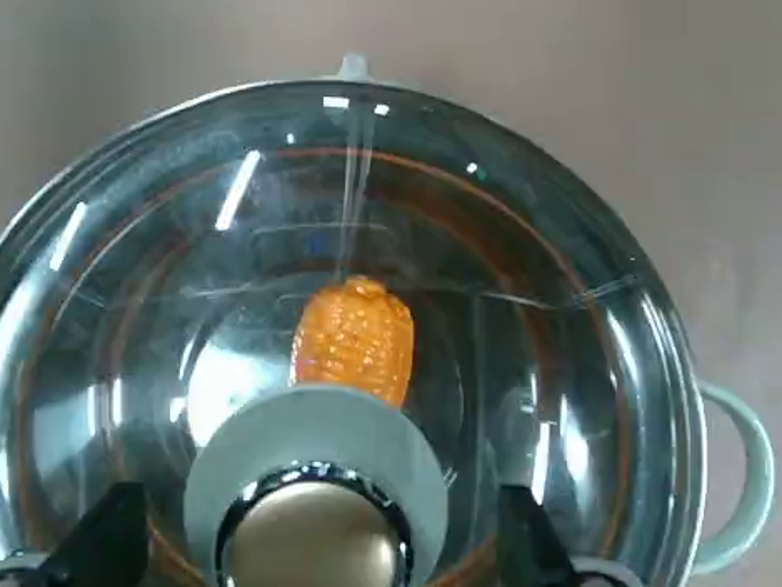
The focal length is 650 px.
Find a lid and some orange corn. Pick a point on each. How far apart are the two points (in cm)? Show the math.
Lid: at (320, 309), depth ≈ 25.4 cm
Orange corn: at (354, 329), depth ≈ 25.1 cm
Offset in the image plane ≈ 1.5 cm
Depth offset = 25.4 − 25.1 = 0.3 cm
Distance = √(offset in the image plane² + depth offset²) = √(1.5² + 0.3²) = 1.5 cm
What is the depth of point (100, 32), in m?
0.32
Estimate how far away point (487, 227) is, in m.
0.23
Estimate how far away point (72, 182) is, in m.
0.20
